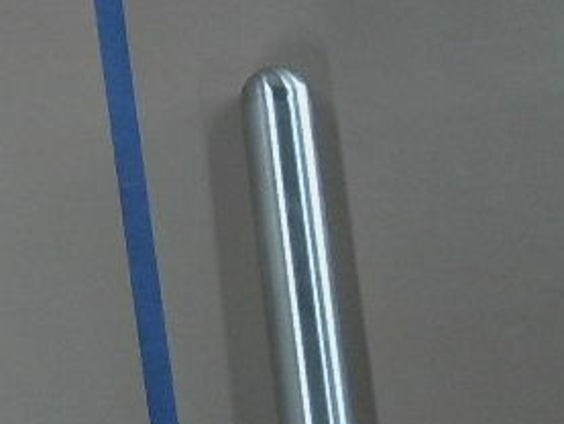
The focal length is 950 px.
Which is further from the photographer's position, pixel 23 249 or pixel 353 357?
pixel 353 357

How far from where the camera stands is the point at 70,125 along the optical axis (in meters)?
0.324

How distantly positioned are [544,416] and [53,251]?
0.612 feet

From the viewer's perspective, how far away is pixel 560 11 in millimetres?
359

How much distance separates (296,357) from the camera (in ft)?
1.081

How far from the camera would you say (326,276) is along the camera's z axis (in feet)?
1.085

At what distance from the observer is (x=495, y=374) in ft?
1.175

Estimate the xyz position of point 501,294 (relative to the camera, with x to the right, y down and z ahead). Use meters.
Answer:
(0.078, 0.029, 0.358)

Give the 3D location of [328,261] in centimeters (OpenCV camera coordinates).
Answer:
(1.6, 1.7, 33.2)

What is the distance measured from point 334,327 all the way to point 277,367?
2.4 centimetres

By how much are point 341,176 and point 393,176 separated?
19mm

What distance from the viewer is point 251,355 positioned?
0.340m

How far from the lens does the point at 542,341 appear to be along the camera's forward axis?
14.24 inches

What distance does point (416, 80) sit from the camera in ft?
1.145

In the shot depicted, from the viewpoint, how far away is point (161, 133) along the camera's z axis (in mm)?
331

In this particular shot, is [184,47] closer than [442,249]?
Yes

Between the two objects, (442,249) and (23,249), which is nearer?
(23,249)

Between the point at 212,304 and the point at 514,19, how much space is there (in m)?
0.150

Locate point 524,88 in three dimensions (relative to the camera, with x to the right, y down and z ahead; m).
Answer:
(0.087, -0.045, 0.357)

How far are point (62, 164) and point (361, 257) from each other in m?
0.111

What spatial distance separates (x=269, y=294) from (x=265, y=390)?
0.036 m
